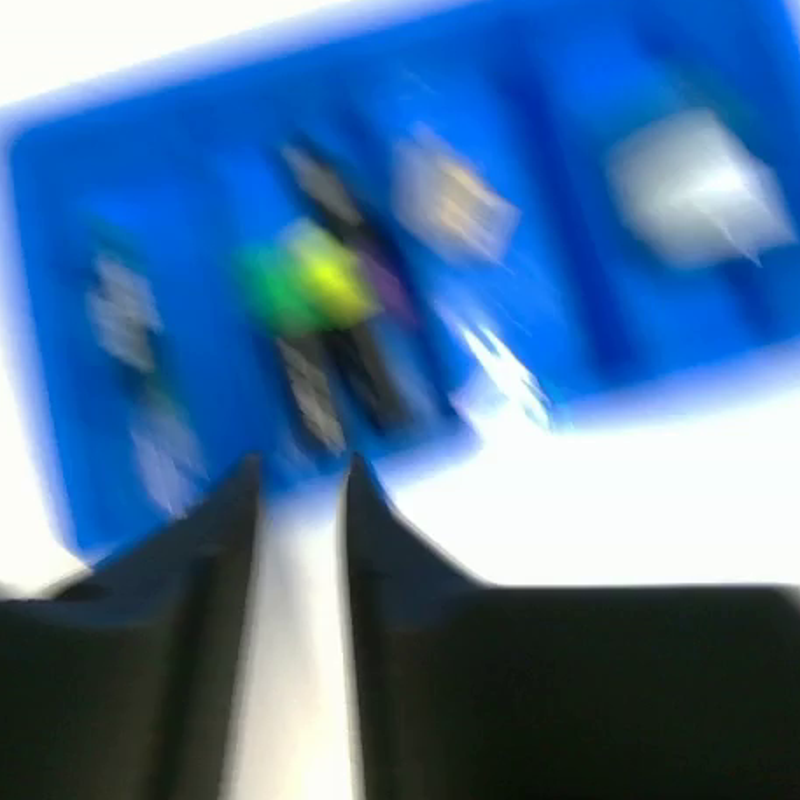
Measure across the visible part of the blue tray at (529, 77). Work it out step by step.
Real span ≈ 17.2 cm
Opposite edges: (359, 32), (468, 378)
Span in pixels = √((468 - 359)² + (378 - 32)²) = 363 px
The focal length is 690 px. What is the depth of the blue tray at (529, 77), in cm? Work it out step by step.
Depth = focal length · real span / span in pixels = 690 · 17.2 / 363 = 32.7 cm
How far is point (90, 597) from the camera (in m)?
0.076
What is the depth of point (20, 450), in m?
0.372
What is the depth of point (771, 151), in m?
0.296
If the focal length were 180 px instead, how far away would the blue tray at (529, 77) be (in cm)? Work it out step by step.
Depth = focal length · real span / span in pixels = 180 · 17.2 / 363 = 8.5 cm
